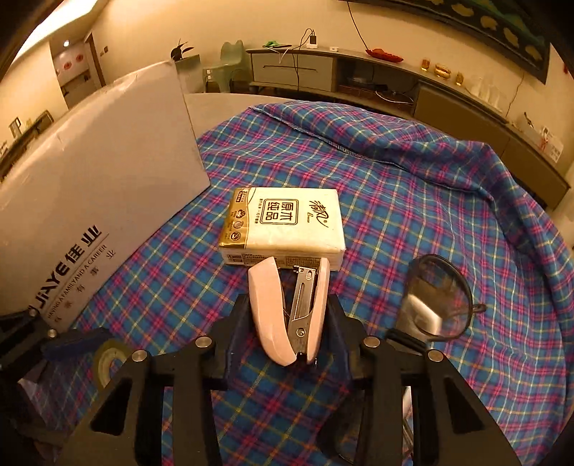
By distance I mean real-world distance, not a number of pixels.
est. distance pixel <114, 224> to pixel <224, 374>:
128 mm
camera-nearest of pixel <206, 223> and pixel <392, 351>:
Pixel <392, 351>
distance between pixel <129, 176> and pixel <131, 310>:
93 mm
d(pixel <206, 223>, pixel <392, 351>):
151 mm
camera-to-pixel <293, 409> distance:
93 mm
which nearer pixel <131, 310> or pixel <224, 374>:
Pixel <224, 374>
pixel <129, 176> distance from lens:
115 mm
